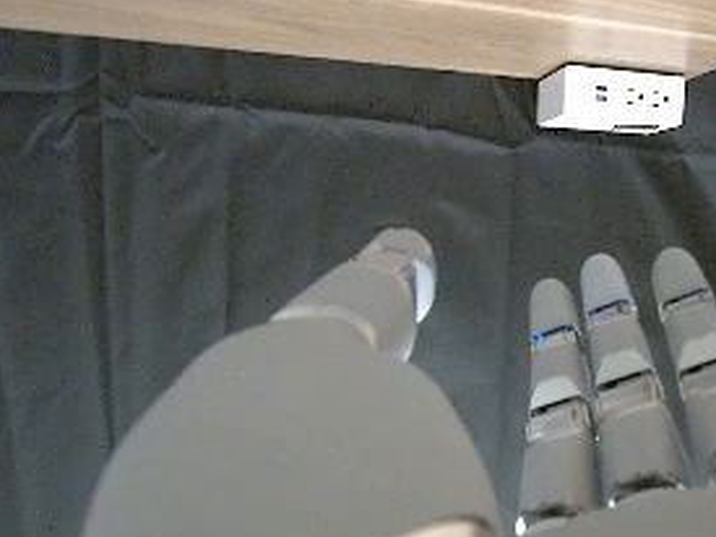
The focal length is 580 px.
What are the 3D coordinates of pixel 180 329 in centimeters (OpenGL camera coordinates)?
(-16.3, -5.9, -60.0)

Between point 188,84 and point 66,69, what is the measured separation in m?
0.10

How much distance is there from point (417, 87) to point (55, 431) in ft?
1.52

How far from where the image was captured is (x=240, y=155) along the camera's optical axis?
606mm

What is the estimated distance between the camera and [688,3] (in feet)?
1.38

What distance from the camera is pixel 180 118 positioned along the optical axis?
60.2 centimetres

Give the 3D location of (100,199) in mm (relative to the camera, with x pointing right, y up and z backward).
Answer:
(-223, 51, -595)

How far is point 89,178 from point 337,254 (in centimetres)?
22.2

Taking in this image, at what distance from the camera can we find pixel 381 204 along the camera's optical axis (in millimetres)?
617

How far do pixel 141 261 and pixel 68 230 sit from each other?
0.06 m

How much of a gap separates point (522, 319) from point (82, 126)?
1.477 feet

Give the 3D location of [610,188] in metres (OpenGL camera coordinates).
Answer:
(0.291, 0.084, -0.637)

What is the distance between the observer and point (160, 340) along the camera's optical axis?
1.963ft

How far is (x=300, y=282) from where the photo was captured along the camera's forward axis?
608 mm

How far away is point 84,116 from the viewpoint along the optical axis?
1.953 feet

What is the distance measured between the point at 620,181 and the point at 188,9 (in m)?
0.45

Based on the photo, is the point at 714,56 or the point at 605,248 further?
the point at 605,248

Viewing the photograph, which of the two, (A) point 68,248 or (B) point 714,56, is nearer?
(B) point 714,56

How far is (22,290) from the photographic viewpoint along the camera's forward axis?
0.59 meters

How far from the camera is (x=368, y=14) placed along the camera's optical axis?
0.50 metres

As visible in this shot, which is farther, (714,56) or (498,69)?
(498,69)
